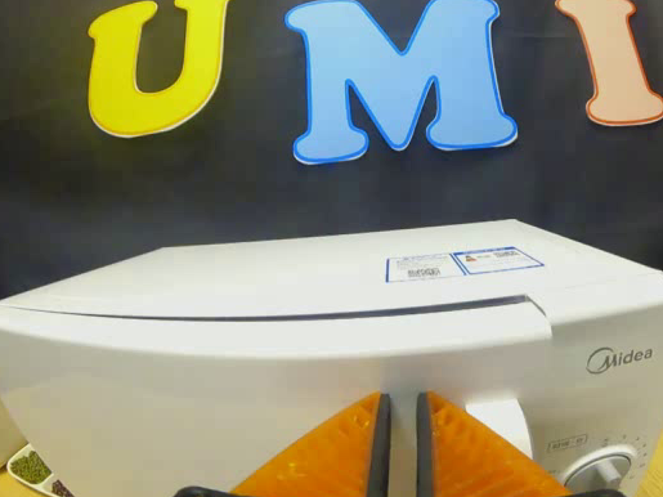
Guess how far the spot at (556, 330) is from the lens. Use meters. 0.133 m
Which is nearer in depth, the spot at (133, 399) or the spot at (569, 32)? the spot at (133, 399)
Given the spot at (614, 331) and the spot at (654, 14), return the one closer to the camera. the spot at (614, 331)
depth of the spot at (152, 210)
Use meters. 0.632 m
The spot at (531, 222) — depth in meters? 0.562 m
